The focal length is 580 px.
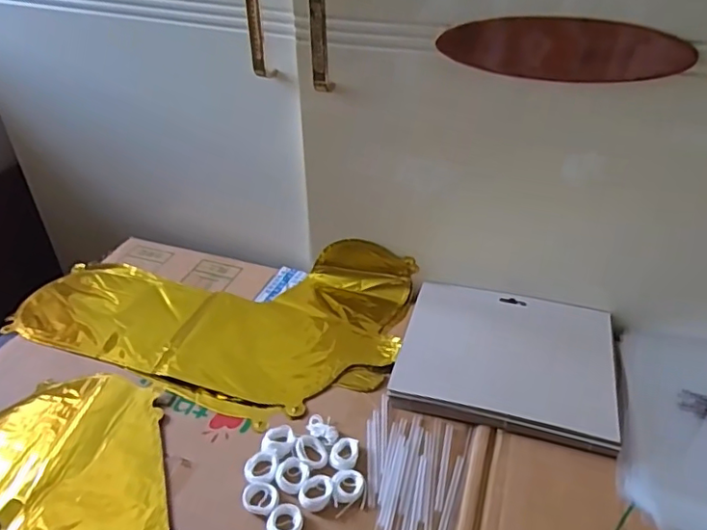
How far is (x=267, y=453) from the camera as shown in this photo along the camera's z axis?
0.473 metres

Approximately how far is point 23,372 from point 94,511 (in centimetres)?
18.6

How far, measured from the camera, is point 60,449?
475 millimetres

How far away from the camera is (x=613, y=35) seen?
457mm

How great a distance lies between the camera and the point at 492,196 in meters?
0.734

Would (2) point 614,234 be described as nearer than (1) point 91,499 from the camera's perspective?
No

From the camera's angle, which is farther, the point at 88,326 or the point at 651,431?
the point at 88,326

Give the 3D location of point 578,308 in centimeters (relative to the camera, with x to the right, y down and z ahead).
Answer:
(23.2, 4.5, 59.8)

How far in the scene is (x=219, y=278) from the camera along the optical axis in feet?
2.229

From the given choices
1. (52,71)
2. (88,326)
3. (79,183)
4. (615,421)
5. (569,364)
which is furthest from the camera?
(79,183)

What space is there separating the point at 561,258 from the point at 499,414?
10.96 inches

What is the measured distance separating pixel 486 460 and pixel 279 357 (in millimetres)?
216

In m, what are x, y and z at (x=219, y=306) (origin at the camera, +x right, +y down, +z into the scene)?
(-0.147, 0.046, 0.632)

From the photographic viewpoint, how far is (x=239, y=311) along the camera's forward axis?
625 mm

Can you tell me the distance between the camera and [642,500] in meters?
0.439

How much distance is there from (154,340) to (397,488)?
0.951ft

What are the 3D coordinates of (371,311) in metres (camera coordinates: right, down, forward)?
(0.019, 0.051, 0.626)

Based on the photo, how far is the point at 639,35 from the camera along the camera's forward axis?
1.477 feet

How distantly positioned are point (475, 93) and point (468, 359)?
0.347m

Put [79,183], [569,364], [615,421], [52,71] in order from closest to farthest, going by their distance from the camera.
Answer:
[615,421]
[569,364]
[52,71]
[79,183]

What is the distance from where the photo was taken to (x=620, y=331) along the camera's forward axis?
1.969 ft

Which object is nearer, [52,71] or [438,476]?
[438,476]

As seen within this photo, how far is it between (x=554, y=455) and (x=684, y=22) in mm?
883
